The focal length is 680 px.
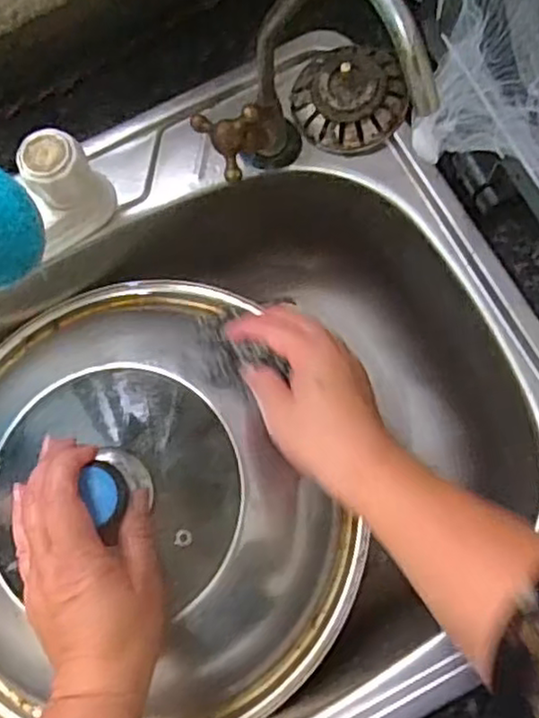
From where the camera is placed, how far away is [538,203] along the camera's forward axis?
1.220 feet

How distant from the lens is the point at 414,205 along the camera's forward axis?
44.5cm

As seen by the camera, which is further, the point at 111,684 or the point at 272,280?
the point at 272,280

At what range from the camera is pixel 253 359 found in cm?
41.7

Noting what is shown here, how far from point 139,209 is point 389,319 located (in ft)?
0.73

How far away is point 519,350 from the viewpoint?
0.42m

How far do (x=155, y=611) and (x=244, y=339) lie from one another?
0.531ft

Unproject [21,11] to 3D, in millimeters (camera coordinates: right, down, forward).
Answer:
(-168, -235, 452)

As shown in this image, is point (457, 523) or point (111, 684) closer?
point (457, 523)

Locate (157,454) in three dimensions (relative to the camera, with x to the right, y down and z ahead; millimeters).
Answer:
(-84, 71, 511)

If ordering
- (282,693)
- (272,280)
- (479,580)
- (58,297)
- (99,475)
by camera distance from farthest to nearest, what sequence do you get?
(272,280) > (58,297) > (282,693) > (99,475) > (479,580)

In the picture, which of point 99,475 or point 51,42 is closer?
point 99,475

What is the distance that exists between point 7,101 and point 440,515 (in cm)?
39.8

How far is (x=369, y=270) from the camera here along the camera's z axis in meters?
0.56

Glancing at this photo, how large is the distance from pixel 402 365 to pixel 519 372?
14.7 centimetres

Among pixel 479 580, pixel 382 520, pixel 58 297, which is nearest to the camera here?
pixel 479 580

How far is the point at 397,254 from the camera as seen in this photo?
54.2 centimetres

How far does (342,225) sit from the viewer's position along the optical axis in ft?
1.83

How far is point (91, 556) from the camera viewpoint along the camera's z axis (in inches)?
14.14

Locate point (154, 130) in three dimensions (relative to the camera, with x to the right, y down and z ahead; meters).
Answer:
(-0.080, -0.160, 0.471)

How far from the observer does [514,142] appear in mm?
369

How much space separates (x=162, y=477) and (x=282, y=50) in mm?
320

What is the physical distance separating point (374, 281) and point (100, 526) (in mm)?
301
